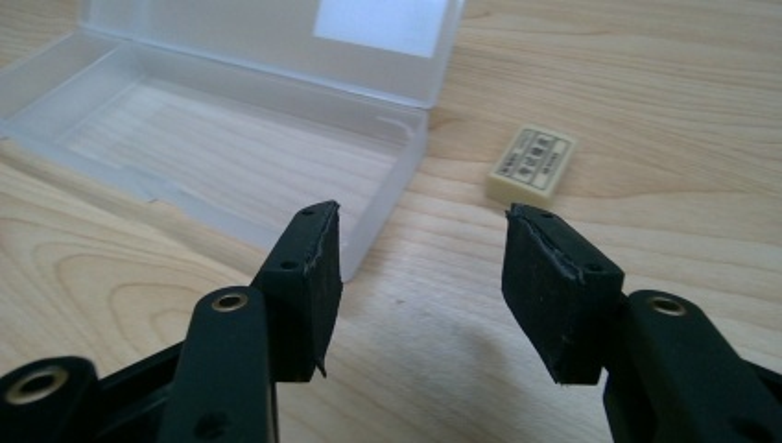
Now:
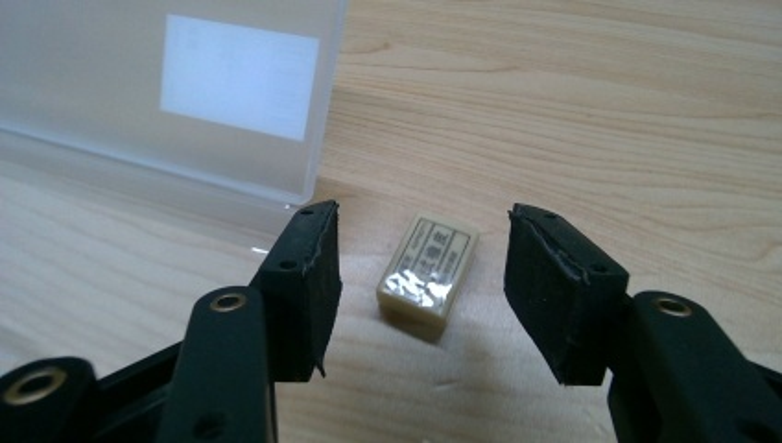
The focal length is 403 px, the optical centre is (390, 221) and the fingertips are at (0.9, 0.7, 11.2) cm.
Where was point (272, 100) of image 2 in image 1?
[408, 24]
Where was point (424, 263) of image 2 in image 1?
[529, 158]
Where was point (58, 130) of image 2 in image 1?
[229, 52]
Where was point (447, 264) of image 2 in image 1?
[550, 161]
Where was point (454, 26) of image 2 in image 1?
[551, 0]
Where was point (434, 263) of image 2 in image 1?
[538, 158]
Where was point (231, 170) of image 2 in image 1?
[369, 83]
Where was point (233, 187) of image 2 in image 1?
[370, 95]
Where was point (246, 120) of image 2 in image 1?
[385, 42]
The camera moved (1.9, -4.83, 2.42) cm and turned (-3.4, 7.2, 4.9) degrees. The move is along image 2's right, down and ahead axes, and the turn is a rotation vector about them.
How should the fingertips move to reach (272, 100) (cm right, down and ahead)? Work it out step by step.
In image 1: (408, 24)
Lens distortion: small
Without the rotation = (408, 24) rotated by (3.4, -7.2, -4.9) degrees = (338, -6)
Disparity in y = -6 − 100 = -106 px
Pixels from centre = -6 − 221 = -227 px
Depth = (focal length × move down − pixels from centre × move ahead) ÷ disparity = (403 × (-4.83) − (-227) × 2.42) ÷ (-106) = (-1946.49 − (-549.34)) ÷ (-106) = -1397.15 ÷ (-106) = 13.2 cm
Right of the camera = (x − centre x) × depth ÷ focal length = (272 − 390) × 13.2 ÷ 403 = -3.9 cm
Down from the camera = (y − centre y) × depth ÷ focal length = (100 − 221) × 13.2 ÷ 403 = -4.0 cm
From the fingertips = (right, down, depth) − fingertips = (-3.9, -4.0, 13.2) − (0.9, 0.7, 11.2) = (-4.8, -4.7, 2.0) cm
Between the fingers? no
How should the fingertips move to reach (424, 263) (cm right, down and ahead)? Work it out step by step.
In image 1: (529, 158)
Lens distortion: small
Without the rotation = (529, 158) rotated by (3.4, -7.2, -4.9) degrees = (469, 126)
Disparity in y = 126 − 263 = -137 px
Pixels from centre = 126 − 221 = -95 px
Depth = (focal length × move down − pixels from centre × move ahead) ÷ disparity = (403 × (-4.83) − (-95) × 2.42) ÷ (-137) = (-1946.49 − (-229.9)) ÷ (-137) = -1716.59 ÷ (-137) = 12.5 cm
Right of the camera = (x − centre x) × depth ÷ focal length = (424 − 390) × 12.5 ÷ 403 = 1.1 cm
Down from the camera = (y − centre y) × depth ÷ focal length = (263 − 221) × 12.5 ÷ 403 = 1.3 cm
From the fingertips = (right, down, depth) − fingertips = (1.1, 1.3, 12.5) − (0.9, 0.7, 11.2) = (0.2, 0.6, 1.3) cm
Between the fingers? maybe
